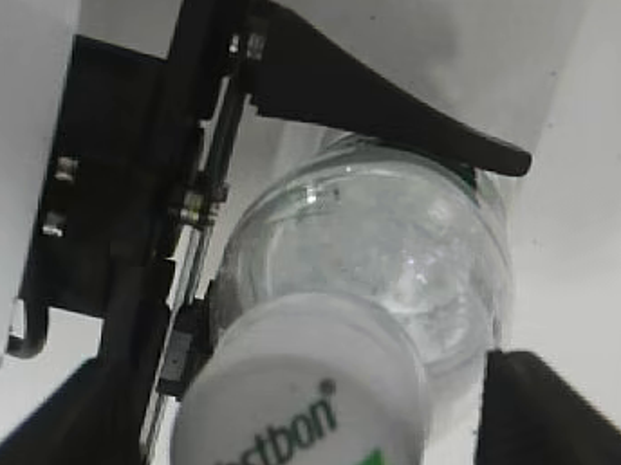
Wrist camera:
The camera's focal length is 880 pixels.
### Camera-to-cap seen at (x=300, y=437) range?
4.3 inches

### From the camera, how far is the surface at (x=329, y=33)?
10.7 inches

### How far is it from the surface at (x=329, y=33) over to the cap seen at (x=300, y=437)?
7.3 inches

